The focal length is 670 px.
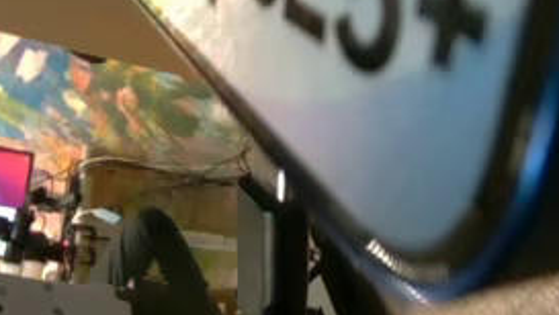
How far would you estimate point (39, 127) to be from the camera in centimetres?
279.2

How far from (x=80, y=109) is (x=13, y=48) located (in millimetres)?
367

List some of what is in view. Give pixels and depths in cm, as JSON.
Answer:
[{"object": "charger", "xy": [285, 264], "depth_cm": 9.2}]

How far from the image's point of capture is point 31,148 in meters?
2.817

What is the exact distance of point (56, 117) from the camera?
2.795 meters

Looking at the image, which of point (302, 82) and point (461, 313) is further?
point (461, 313)

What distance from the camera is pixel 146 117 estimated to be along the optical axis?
2887 millimetres

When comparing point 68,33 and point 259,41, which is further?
point 68,33

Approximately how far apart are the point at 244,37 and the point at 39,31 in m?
0.824

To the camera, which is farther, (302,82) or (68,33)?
(68,33)

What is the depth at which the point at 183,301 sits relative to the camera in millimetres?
362

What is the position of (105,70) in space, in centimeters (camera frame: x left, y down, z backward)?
(72.9, -36.7, -277.3)

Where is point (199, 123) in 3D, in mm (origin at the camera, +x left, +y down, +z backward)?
(352, -153, -2947)

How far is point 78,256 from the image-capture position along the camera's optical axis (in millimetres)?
2316

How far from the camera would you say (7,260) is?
226.4cm

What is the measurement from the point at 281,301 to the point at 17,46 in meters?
2.805

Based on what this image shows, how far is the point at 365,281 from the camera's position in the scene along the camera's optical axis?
1.488 ft

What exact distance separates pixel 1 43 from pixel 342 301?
8.292ft
